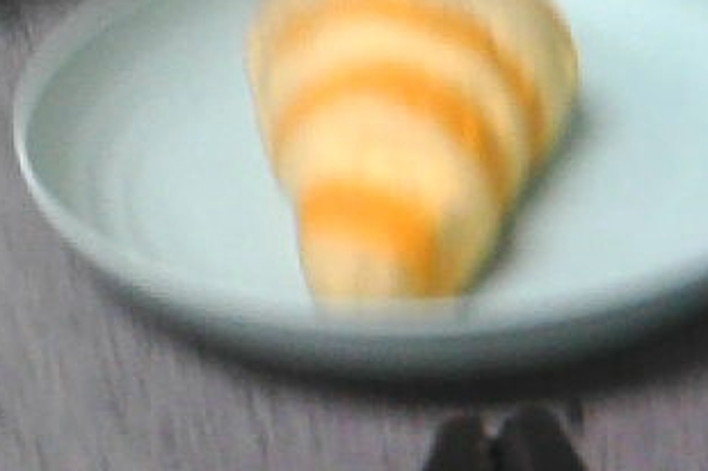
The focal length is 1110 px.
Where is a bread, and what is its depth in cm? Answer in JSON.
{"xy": [414, 72], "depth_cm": 24.5}
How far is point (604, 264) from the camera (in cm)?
24.7
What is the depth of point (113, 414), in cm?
21.3
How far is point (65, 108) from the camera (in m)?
0.275
